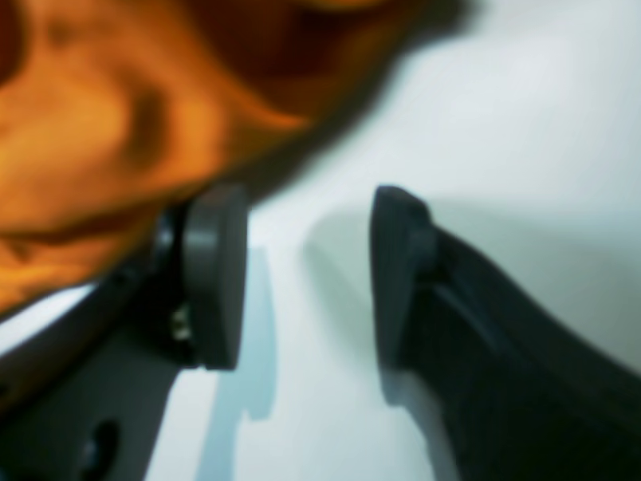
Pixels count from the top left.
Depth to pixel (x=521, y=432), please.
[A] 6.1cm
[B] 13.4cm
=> A
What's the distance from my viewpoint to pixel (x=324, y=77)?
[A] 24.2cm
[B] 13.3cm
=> B
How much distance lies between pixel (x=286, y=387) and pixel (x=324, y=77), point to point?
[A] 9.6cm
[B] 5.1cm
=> A
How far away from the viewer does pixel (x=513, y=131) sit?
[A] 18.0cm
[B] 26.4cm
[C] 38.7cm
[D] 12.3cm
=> D
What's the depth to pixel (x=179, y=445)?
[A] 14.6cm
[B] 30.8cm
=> A
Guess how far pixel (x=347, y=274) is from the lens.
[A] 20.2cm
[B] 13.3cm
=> B
